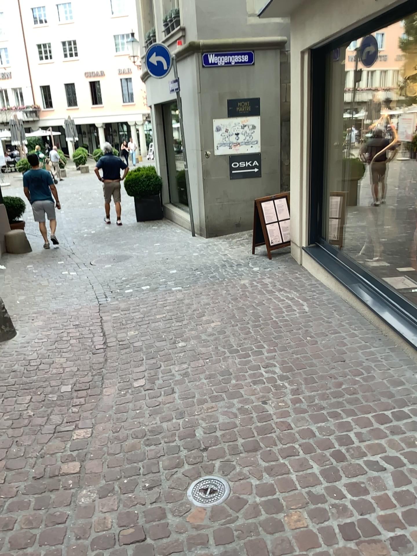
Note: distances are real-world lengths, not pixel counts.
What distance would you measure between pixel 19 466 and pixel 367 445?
1833 mm

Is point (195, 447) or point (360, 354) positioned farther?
point (360, 354)

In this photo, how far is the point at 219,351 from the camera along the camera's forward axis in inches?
144

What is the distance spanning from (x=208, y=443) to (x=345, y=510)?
2.67 ft

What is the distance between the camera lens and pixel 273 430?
2.61 m

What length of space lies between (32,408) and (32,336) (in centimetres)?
132

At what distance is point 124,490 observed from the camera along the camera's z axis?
226 cm

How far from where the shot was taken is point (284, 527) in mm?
1949

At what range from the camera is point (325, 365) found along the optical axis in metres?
3.29

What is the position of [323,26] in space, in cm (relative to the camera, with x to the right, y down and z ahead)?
(115, -244, 459)

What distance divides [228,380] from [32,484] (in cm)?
139

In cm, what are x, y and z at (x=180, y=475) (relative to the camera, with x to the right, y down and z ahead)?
(-14, 103, 233)

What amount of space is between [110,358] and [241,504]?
1.91 meters

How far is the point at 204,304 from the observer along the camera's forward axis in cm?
478

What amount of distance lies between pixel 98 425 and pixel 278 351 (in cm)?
146

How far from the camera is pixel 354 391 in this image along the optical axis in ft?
9.56

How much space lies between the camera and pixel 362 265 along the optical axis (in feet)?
15.5

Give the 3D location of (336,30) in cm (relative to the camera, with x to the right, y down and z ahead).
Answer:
(119, -223, 427)

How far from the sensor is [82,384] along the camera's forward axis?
333 cm

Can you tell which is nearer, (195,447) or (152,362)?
(195,447)
